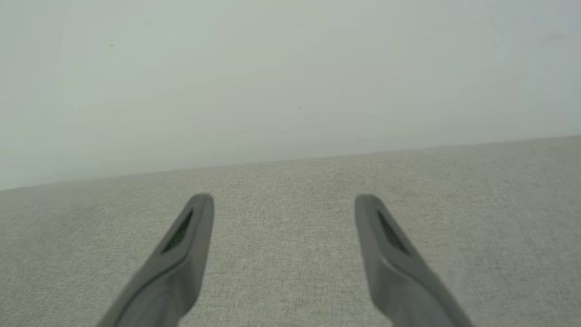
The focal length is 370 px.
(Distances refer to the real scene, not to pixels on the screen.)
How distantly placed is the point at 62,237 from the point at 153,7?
0.36m

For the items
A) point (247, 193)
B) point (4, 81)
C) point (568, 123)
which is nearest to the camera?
point (247, 193)

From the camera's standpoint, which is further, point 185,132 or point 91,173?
point 91,173

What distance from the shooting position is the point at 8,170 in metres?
0.77

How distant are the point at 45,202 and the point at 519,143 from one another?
611 mm

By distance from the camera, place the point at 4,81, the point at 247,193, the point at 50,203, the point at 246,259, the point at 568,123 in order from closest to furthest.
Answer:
the point at 246,259
the point at 247,193
the point at 50,203
the point at 568,123
the point at 4,81

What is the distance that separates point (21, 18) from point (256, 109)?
41.8 cm

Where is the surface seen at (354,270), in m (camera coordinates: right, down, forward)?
(0.049, 0.082, 0.277)

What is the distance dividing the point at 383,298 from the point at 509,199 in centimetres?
29.4

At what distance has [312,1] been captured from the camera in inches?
20.67

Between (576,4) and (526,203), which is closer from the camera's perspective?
(526,203)

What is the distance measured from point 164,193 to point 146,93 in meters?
0.26

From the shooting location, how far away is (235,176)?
45.8 cm

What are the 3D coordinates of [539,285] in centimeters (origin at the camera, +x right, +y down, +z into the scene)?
(16.8, 8.2, 24.2)

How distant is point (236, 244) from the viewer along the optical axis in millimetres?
328

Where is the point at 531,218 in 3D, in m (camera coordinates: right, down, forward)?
(0.196, 0.045, 0.298)

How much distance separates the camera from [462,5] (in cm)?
50.4

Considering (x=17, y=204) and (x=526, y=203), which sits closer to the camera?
(x=526, y=203)

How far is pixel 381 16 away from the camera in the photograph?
0.52 metres

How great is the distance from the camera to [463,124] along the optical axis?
58.4 centimetres

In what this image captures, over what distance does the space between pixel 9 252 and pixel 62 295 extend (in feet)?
0.45

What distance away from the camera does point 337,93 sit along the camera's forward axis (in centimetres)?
58.5

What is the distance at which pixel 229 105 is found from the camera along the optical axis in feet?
2.03
